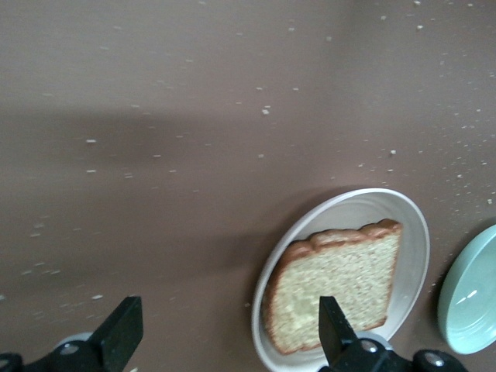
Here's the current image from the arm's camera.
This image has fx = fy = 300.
Q1. Facing the same way as the lens, would the plate at (467, 297) be off to your right or left?
A1. Right.

Q2. Before grasping, the arm should get the plate at (467, 297) into the image centre. Should the camera yaw left or right?
A2. Right.

